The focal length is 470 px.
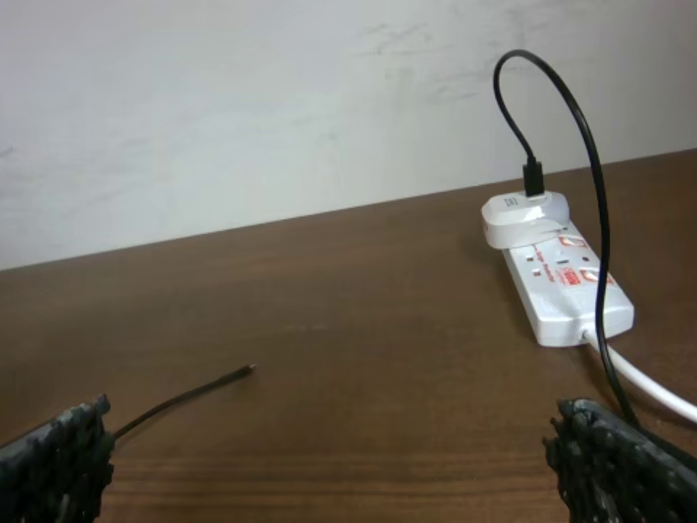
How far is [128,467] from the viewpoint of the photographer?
0.324 m

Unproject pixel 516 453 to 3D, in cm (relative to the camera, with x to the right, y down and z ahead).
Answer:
(9.6, 11.1, 27.3)

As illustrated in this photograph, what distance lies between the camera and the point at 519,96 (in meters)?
0.545

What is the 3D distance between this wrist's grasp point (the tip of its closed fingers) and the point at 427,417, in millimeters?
231

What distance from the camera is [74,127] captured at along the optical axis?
0.604 metres

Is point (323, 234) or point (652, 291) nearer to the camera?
point (652, 291)

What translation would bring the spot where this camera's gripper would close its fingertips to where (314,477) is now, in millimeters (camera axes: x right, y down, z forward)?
(-18, 97, 192)

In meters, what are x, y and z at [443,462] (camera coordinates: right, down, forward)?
(0.056, 0.118, 0.278)

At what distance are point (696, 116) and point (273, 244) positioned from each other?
1.674ft

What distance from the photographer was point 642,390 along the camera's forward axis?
0.898 feet

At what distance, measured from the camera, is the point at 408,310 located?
413mm

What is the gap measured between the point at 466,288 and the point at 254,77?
35.2 centimetres

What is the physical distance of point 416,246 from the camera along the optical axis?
50.8 centimetres

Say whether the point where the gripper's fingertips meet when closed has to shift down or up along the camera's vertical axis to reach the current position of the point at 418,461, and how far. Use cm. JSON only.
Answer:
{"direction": "down", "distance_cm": 8.5}

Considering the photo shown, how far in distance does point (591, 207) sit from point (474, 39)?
221 mm

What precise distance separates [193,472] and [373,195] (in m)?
0.409

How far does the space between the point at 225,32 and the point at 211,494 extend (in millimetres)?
479

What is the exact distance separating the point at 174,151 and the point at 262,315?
11.40 inches

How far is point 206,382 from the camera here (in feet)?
1.268

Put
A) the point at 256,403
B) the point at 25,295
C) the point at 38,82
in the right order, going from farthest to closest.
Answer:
the point at 25,295 → the point at 38,82 → the point at 256,403

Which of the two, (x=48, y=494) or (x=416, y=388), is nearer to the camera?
(x=48, y=494)

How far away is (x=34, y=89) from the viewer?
58.3cm

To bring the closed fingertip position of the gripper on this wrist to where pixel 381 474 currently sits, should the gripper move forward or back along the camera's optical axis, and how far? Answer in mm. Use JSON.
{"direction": "forward", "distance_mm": 185}

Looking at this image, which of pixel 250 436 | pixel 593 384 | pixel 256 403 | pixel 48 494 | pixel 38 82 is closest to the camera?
pixel 48 494

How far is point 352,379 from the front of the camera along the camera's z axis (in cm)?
35.4

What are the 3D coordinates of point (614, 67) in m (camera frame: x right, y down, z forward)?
(0.292, -0.213, 0.521)

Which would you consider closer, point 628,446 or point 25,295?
point 628,446
